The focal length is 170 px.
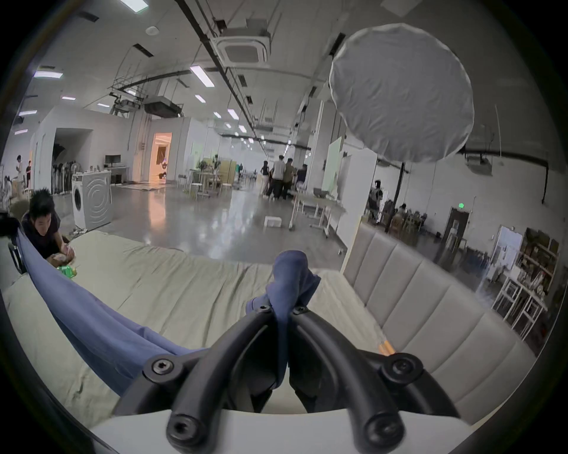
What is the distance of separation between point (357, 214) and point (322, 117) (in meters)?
4.47

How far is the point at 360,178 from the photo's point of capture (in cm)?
265.2

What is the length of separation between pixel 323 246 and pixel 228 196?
4003 millimetres

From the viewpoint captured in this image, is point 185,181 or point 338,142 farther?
point 185,181

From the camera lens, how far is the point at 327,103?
4.90 m

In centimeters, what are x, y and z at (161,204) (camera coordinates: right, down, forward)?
(-312.2, -58.0, 351.9)

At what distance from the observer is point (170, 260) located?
783 millimetres

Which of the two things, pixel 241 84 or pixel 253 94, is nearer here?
pixel 241 84

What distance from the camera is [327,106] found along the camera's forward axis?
4939mm

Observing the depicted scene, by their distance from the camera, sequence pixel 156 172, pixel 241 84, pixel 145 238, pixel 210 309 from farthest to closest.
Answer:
pixel 156 172 > pixel 241 84 > pixel 145 238 > pixel 210 309

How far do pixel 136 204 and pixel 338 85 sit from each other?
4716mm

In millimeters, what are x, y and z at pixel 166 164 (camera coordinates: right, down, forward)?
(-5124, -2728, 5808)

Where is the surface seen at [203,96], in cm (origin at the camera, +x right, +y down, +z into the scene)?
(-343.6, -558.7, 521.3)

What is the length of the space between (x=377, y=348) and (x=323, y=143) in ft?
19.93

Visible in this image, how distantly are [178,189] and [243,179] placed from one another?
9.114ft

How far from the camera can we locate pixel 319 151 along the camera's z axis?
5.46 m

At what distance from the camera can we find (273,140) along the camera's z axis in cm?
686.9

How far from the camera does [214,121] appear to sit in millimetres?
6352

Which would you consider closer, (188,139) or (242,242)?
(242,242)

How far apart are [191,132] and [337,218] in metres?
6.60

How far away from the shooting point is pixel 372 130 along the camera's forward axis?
0.81 meters

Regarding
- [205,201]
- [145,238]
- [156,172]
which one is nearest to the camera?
[145,238]

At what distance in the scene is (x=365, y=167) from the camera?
97.16 inches
